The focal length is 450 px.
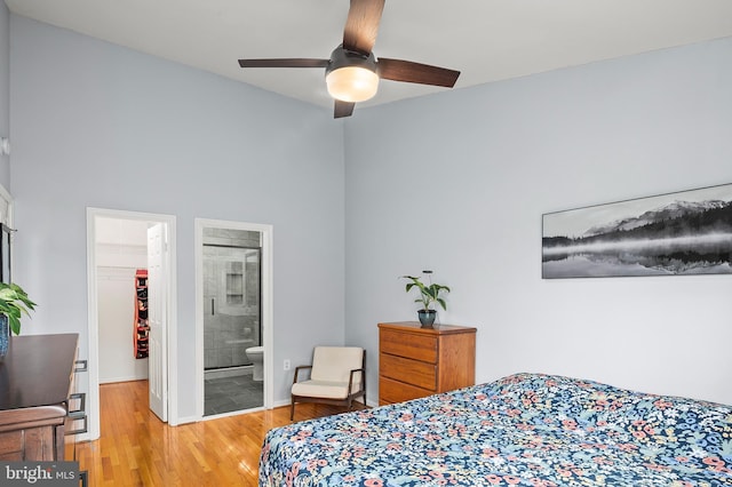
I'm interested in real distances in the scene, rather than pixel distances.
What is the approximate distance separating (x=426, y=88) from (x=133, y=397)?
4545 mm

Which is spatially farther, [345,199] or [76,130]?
[345,199]

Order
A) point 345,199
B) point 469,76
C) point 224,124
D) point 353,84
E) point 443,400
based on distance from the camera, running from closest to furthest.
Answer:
point 353,84
point 443,400
point 469,76
point 224,124
point 345,199

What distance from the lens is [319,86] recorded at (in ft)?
14.5

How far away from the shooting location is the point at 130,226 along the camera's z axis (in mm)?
5844

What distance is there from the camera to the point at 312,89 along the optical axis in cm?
454

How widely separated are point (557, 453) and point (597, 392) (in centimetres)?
64

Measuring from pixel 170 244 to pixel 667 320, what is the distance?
3882 millimetres

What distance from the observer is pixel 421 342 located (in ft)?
12.0

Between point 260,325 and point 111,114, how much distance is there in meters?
3.64

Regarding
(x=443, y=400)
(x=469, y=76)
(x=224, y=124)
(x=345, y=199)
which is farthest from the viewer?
(x=345, y=199)

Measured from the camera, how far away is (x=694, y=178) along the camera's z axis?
100 inches

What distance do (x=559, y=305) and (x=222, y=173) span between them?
325 cm

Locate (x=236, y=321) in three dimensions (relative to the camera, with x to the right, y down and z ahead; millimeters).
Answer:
(-1874, 1131, 6461)

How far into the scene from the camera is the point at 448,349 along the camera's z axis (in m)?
3.56

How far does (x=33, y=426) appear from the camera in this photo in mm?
1087

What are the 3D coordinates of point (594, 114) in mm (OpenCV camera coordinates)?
(1543, -870, 3025)

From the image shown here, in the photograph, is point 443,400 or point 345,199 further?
point 345,199

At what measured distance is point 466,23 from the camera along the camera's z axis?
114 inches

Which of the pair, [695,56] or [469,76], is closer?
[695,56]

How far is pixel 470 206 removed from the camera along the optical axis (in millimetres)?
3859

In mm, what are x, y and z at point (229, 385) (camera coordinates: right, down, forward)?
(-1705, 1776, 5582)

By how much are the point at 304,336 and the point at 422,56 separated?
10.1 ft
